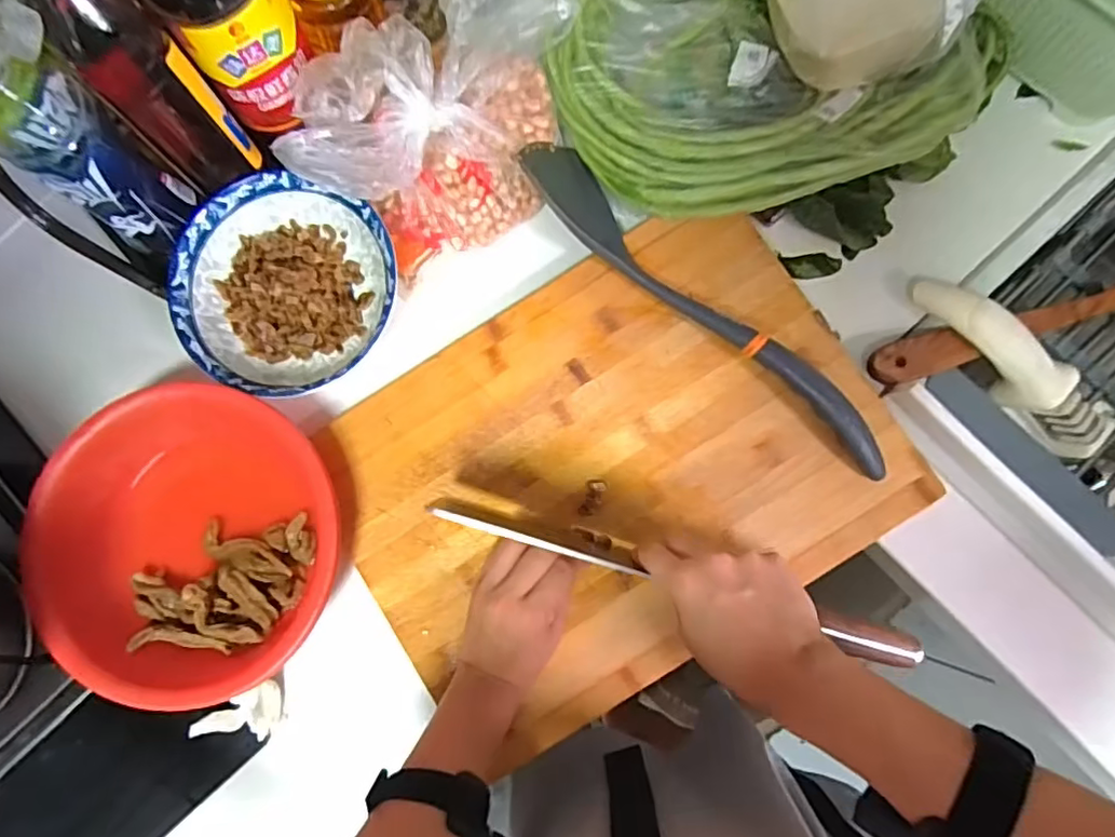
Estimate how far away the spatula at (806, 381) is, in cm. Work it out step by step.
Endpoints: (523, 148), (885, 473)
True size ≈ 37.0 cm
Size in pixels = √((885 - 523)² + (473 - 148)²) = 486 px
Focal length ≈ 640 px
Depth = focal length · true size / size in pixels = 640 · 37.0 / 486 = 48.7 cm
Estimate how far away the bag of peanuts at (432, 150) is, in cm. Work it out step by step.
Endpoints: (346, 27), (536, 213)
True size ≈ 19.9 cm
Size in pixels = √((536 - 346)² + (213 - 27)²) = 266 px
Depth = focal length · true size / size in pixels = 640 · 19.9 / 266 = 47.9 cm
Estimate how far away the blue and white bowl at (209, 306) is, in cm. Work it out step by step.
Endpoints: (165, 288), (396, 288)
True size ≈ 18.6 cm
Size in pixels = 396 - 165 = 231 px
Depth = focal length · true size / size in pixels = 640 · 18.6 / 231 = 51.5 cm
